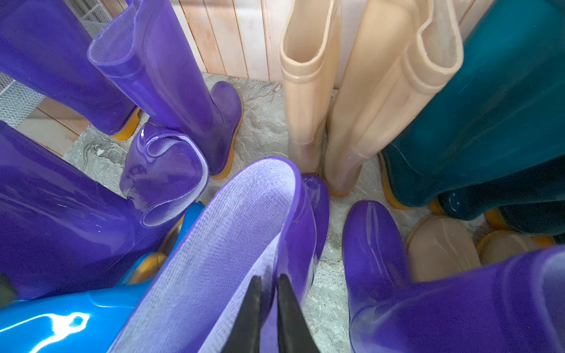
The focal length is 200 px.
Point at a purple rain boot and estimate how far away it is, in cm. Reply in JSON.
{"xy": [140, 52], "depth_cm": 18.8}
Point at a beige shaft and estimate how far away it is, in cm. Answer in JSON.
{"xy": [407, 53], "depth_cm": 14.4}
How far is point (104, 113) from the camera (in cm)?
45.4
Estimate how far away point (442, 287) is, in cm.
12.9
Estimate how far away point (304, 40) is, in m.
0.176
